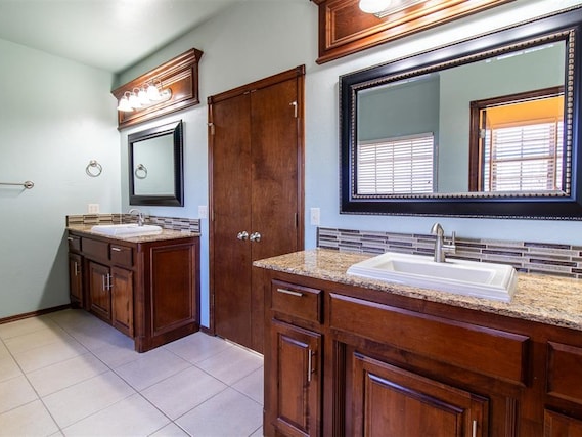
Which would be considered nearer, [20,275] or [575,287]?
[575,287]

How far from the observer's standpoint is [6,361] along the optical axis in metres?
2.19

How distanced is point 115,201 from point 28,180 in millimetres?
820

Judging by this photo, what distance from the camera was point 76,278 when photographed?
3141mm

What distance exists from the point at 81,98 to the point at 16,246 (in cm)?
166

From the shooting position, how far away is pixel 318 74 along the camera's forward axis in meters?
1.90

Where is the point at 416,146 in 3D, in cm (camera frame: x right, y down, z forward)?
(65, -37, 158)

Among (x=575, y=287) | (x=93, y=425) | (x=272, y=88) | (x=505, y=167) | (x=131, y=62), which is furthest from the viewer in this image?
(x=131, y=62)

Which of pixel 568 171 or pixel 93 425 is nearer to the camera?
pixel 568 171

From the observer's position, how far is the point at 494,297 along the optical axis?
3.05 feet

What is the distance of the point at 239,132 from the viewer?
2352 mm

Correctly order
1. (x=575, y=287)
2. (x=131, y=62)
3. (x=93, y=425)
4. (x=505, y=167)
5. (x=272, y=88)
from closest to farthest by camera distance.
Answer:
(x=575, y=287), (x=505, y=167), (x=93, y=425), (x=272, y=88), (x=131, y=62)

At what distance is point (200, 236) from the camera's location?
2694mm

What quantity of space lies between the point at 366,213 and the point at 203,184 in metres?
1.53

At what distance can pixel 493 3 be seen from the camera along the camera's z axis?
1308mm

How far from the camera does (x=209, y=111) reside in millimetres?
2553

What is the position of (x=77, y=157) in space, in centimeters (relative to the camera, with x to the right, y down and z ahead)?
(-234, -67, 331)

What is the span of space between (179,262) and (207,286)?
1.04 ft

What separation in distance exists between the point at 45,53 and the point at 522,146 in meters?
4.11

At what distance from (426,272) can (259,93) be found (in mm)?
1646

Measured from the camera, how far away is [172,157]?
2894mm

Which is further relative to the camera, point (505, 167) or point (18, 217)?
point (18, 217)

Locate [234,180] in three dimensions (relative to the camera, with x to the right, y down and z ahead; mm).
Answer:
(-445, -299, 2404)
